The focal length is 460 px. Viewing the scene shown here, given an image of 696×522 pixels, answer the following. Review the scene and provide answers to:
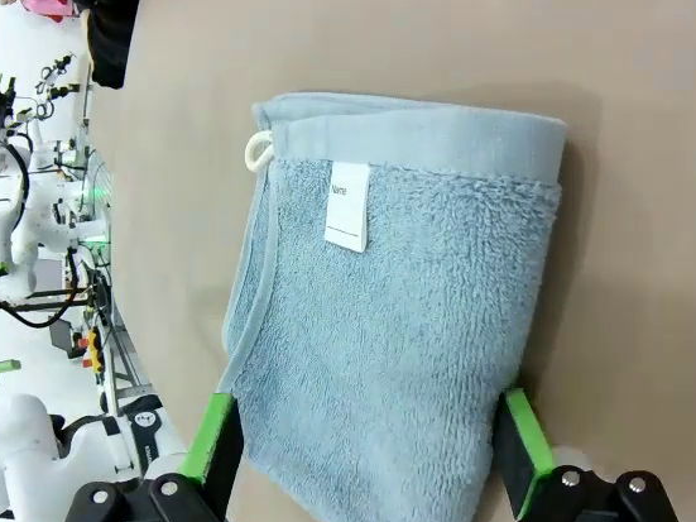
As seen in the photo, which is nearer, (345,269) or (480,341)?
(480,341)

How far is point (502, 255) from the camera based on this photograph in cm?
12.3

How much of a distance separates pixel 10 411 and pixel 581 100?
84.4cm

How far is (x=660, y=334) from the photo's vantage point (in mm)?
108

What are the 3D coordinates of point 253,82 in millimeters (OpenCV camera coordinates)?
(-63, -119, 287)

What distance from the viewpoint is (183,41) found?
1.348 feet

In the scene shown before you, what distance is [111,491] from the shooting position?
8.3 centimetres

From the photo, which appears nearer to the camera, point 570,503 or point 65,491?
point 570,503

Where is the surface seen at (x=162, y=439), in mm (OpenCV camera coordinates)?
(-311, 294, 684)

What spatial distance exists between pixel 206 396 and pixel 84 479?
0.425 metres

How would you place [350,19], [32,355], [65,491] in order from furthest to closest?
1. [32,355]
2. [65,491]
3. [350,19]

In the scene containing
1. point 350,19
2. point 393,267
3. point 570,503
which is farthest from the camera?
point 350,19

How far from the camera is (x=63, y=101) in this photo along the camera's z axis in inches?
122.64

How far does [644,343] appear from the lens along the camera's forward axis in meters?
0.112

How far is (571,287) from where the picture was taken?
0.429ft

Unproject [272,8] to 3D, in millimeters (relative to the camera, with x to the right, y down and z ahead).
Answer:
(-50, -166, 268)

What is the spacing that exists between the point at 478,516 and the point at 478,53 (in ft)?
0.582

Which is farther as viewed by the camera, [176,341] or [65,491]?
[65,491]

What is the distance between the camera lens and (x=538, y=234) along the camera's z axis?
120 millimetres

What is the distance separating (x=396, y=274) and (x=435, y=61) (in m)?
0.087

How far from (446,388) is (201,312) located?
28.7 centimetres

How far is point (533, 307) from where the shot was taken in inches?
5.09

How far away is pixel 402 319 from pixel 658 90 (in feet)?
0.361
